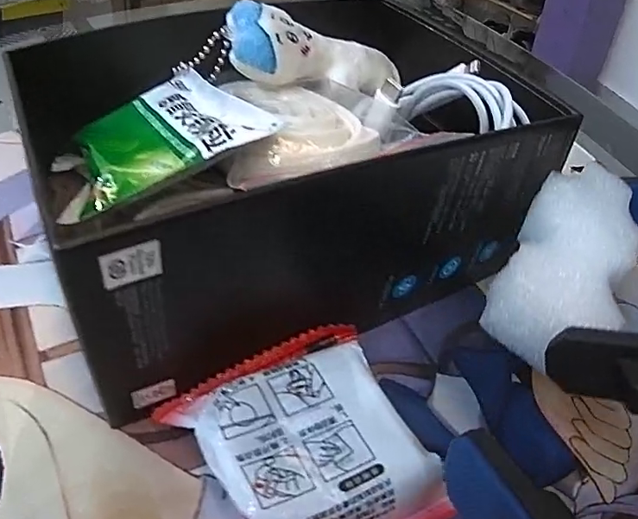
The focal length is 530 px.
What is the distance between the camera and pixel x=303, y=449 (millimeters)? 123 millimeters
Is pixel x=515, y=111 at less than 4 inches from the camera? no
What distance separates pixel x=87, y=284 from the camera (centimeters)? 10.1 centimeters
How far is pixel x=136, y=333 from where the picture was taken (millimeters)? 119 millimeters
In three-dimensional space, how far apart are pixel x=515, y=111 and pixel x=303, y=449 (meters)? 0.125 meters
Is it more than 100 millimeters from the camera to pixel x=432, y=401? yes
